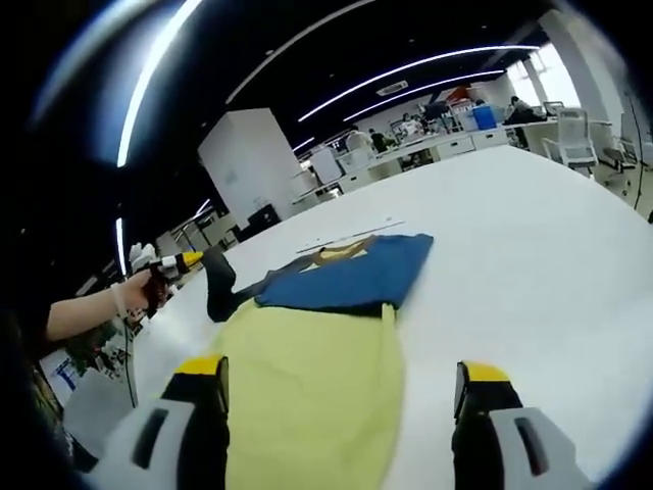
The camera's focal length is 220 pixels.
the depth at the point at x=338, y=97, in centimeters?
Around 385.9 cm
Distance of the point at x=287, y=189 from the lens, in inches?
Around 116.2 in
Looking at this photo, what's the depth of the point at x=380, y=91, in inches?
Around 177.6 in
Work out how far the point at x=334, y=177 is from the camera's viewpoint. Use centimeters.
Around 237.0 cm
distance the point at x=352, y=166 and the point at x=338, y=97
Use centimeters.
Around 311.1 cm
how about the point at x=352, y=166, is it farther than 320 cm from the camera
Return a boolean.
False
